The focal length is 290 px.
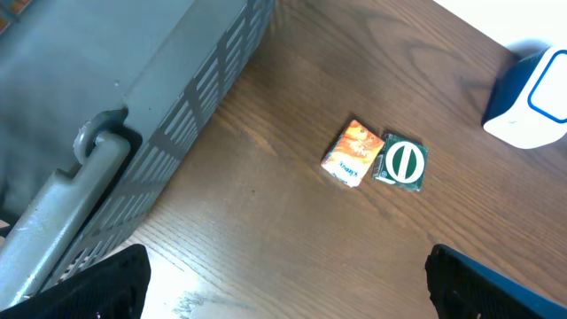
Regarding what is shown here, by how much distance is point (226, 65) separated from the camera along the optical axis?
24.9 cm

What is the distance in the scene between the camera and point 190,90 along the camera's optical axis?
192mm

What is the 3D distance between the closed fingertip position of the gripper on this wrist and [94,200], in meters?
0.116

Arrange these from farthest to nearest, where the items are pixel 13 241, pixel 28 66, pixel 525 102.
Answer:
pixel 525 102 → pixel 28 66 → pixel 13 241

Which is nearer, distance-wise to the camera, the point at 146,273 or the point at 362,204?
the point at 146,273

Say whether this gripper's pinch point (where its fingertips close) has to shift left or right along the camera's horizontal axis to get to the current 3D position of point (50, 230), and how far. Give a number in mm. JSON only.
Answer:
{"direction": "left", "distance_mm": 116}

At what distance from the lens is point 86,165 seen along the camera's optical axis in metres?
0.147

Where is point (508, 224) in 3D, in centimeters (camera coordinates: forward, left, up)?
(43.1, -33.8, -9.7)

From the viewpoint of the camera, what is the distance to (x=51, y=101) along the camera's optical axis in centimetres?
34.5

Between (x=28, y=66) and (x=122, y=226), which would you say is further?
(x=28, y=66)

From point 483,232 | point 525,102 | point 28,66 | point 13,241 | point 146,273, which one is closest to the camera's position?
point 146,273

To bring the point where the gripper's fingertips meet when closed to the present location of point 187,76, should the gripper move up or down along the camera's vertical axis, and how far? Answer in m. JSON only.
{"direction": "up", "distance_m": 0.086}

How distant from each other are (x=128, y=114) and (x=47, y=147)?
0.257 m

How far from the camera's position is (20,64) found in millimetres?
345

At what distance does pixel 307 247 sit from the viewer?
37.7cm

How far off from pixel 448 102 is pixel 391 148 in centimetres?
14.2

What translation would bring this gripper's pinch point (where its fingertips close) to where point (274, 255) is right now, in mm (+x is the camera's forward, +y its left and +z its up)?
(274, 14, -89)

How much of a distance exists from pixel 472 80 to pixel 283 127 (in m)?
0.318

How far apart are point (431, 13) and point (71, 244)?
21.33 inches

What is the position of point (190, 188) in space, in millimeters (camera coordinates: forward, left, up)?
(362, 121, -35)

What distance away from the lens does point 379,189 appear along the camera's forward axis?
0.404 m

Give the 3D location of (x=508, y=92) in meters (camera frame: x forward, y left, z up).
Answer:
(0.422, -0.330, 0.101)

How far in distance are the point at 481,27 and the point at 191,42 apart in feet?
1.620

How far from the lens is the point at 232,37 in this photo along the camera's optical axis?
0.212 m

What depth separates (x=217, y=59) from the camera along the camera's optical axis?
0.687 feet

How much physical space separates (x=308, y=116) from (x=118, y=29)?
0.896 ft

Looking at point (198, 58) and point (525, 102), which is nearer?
point (198, 58)
